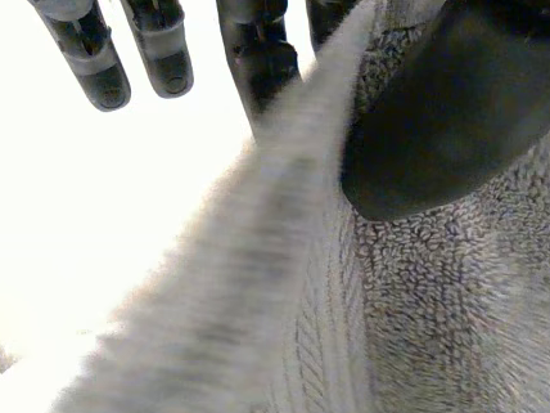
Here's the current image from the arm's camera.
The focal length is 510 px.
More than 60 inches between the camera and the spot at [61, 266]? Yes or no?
No.
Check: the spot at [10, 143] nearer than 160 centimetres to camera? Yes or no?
Yes.
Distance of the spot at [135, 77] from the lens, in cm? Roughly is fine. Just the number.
65
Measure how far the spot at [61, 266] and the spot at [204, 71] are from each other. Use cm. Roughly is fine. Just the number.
32
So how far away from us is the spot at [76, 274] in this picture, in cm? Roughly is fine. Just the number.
69
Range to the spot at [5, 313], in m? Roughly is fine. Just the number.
0.69
